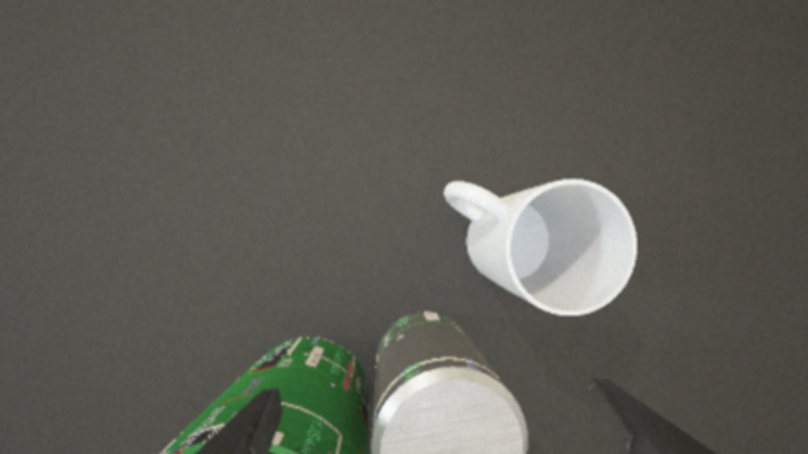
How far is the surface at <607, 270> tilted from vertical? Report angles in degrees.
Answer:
0
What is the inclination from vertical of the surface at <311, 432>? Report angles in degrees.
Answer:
1
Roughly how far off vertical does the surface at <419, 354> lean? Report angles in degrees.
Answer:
0
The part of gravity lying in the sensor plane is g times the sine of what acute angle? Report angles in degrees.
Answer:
3
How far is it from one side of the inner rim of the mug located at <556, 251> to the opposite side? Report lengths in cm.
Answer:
7
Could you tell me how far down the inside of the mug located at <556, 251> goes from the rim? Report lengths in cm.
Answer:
9
